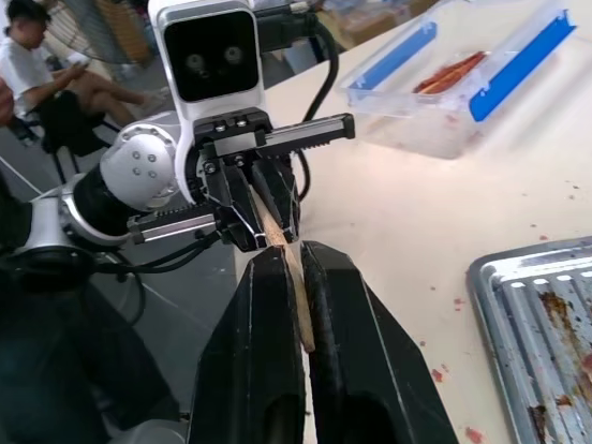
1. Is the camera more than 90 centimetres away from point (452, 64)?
Nope.
